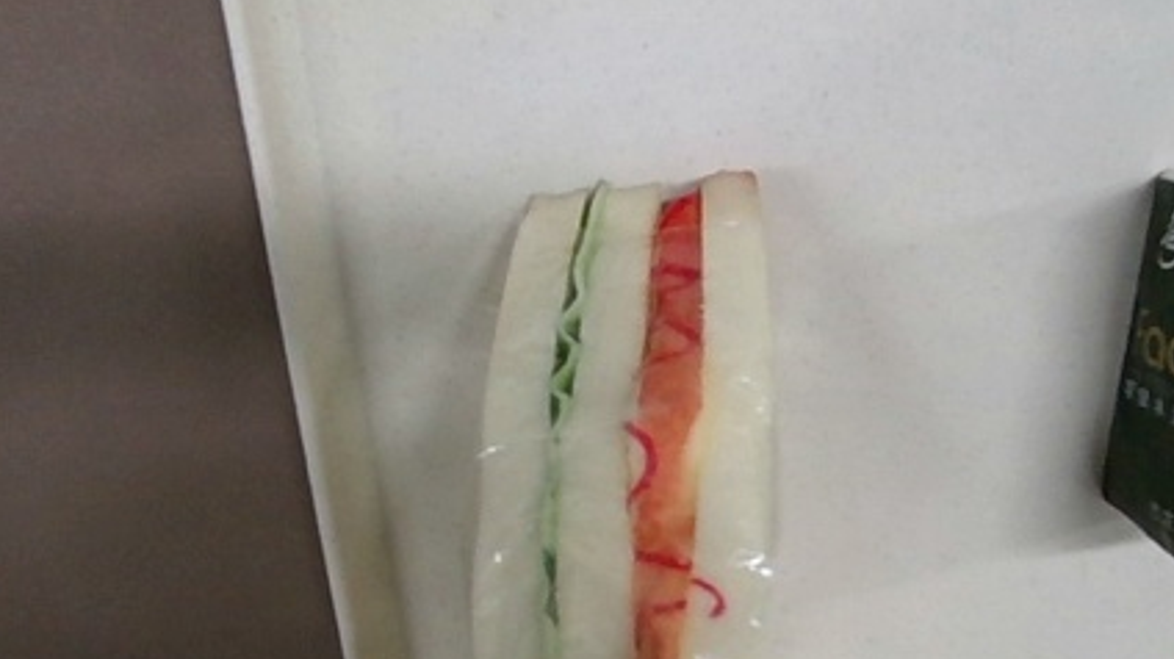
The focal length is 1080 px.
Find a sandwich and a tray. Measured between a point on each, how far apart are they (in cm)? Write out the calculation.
Sandwich: pixel (627, 557), depth ≈ 15.7 cm
Tray: pixel (973, 1), depth ≈ 22.0 cm
Offset across the image ≈ 12.4 cm
Depth offset = 22.0 − 15.7 = 6.3 cm
Total distance = √(offset across the image² + depth offset²) = √(12.4² + 6.3²) = 13.9 cm
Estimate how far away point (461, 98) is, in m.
0.215
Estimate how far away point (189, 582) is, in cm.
23.8
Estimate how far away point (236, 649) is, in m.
0.243
